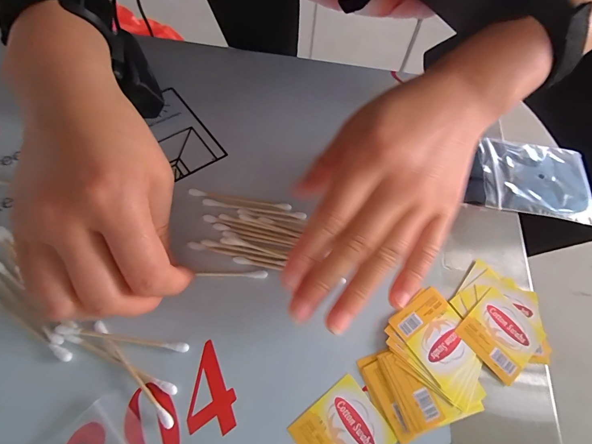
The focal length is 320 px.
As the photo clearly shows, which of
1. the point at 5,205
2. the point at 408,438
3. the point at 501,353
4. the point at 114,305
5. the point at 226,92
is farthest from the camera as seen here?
the point at 226,92

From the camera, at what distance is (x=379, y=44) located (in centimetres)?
97.1

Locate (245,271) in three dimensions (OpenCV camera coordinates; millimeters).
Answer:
(-32, 31, 202)

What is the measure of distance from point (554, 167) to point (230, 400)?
28.8cm

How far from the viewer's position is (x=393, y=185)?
168 mm

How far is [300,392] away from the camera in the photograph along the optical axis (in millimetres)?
178

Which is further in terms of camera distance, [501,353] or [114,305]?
[501,353]

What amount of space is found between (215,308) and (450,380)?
140 mm

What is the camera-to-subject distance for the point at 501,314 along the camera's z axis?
0.202 m

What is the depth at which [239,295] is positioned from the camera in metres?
0.198

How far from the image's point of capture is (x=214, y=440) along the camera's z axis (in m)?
0.166

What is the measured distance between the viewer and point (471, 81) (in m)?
0.184

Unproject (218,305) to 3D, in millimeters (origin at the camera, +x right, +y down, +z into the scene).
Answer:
(-47, 50, 194)

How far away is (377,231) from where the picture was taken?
0.552 feet

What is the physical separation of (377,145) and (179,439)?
181mm

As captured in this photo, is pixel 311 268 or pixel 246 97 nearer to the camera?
pixel 311 268

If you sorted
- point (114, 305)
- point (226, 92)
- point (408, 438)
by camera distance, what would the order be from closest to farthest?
point (114, 305)
point (408, 438)
point (226, 92)

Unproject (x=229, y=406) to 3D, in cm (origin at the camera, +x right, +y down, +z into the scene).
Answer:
(-3.6, 9.8, 17.3)

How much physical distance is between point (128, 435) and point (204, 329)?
6.0 cm

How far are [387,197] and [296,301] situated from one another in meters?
0.073

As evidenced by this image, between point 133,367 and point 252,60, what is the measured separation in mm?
265

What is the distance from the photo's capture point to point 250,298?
198mm
